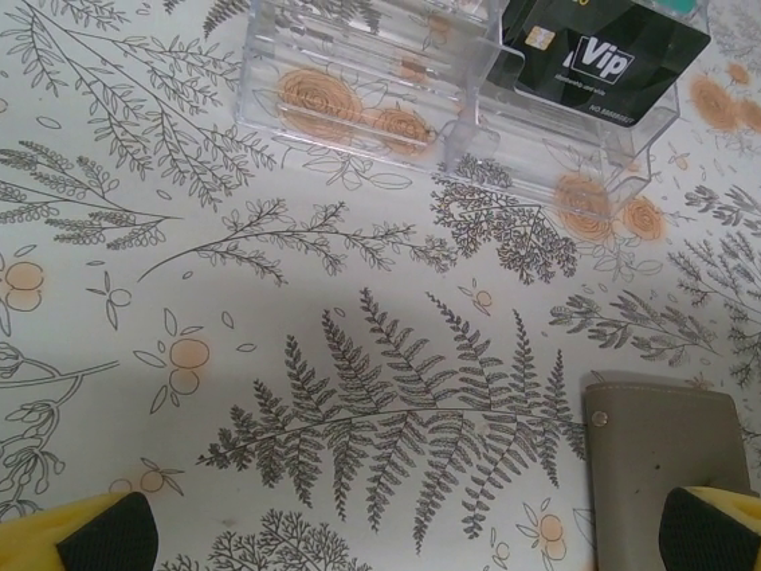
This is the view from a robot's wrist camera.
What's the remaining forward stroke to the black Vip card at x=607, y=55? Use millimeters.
199 mm in the pointing direction.
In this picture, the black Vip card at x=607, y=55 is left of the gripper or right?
Right for the black Vip card at x=607, y=55.
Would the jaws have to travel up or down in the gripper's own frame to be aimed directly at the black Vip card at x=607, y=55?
Shift up.
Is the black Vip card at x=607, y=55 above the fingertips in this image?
Yes.
